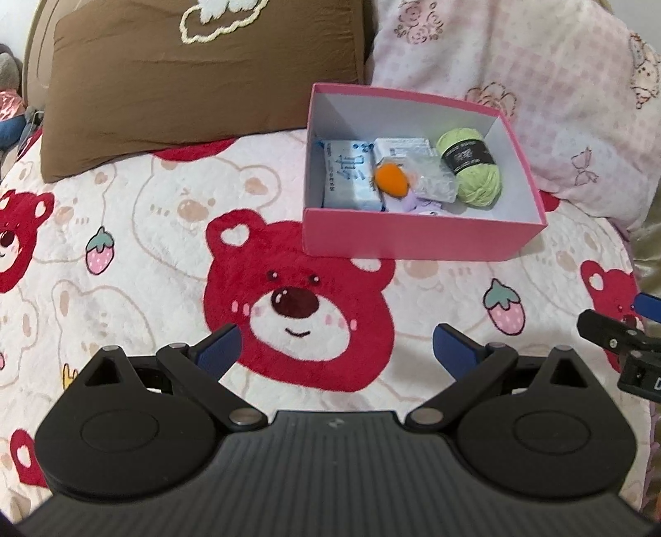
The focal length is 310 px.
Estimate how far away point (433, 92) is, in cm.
40.3
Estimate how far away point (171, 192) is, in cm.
40.7
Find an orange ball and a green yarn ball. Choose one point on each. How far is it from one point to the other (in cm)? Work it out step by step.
Orange ball: pixel (391, 179), depth ~ 39.5 cm
Green yarn ball: pixel (478, 183), depth ~ 37.8 cm
Gap across the image ~ 12.0 cm
Depth gap = 39.5 - 37.8 = 1.7 cm
Straight-line distance = sqrt(gap across the image**2 + depth gap**2) = sqrt(12.0**2 + 1.7**2) = 12.1 cm
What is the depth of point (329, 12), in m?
0.32
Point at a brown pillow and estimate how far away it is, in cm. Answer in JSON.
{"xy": [129, 88], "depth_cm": 35.4}
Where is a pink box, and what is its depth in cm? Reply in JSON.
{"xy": [343, 110], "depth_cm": 40.5}
